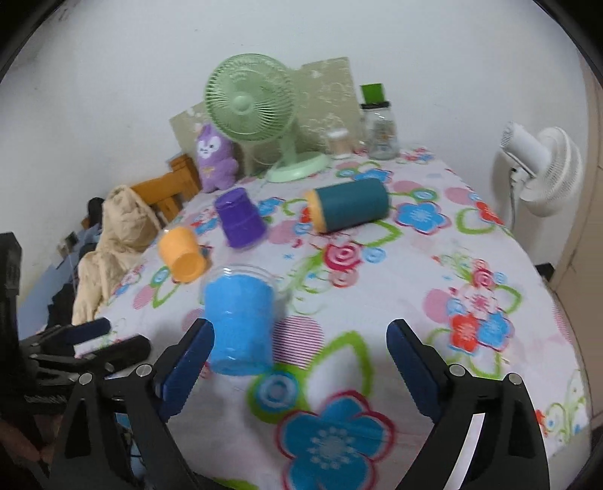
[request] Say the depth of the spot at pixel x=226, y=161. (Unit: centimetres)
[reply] The spot at pixel x=226, y=161 sits about 60.8 centimetres away.
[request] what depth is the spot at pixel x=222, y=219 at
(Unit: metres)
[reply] The depth is 0.324 metres.
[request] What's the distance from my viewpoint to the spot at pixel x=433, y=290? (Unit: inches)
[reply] That's 7.8 inches.
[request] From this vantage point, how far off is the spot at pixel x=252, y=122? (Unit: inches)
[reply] About 16.5 inches.
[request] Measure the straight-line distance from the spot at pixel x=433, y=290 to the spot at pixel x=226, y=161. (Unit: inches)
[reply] It's about 24.4 inches.
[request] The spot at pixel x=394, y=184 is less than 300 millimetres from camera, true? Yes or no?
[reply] no
